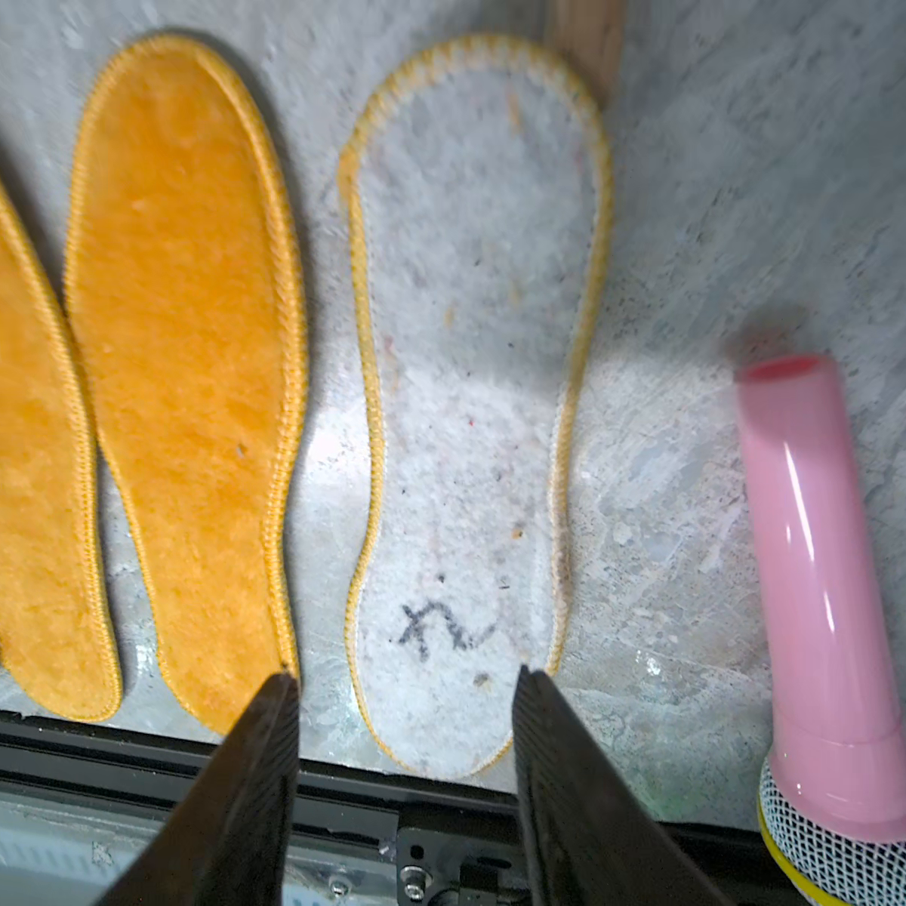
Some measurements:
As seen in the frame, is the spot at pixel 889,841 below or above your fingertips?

Below

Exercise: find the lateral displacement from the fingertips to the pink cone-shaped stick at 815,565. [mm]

109 millimetres to the right

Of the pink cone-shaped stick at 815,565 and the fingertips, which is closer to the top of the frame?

The pink cone-shaped stick at 815,565

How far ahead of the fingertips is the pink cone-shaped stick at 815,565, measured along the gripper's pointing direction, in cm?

Approx. 5 centimetres

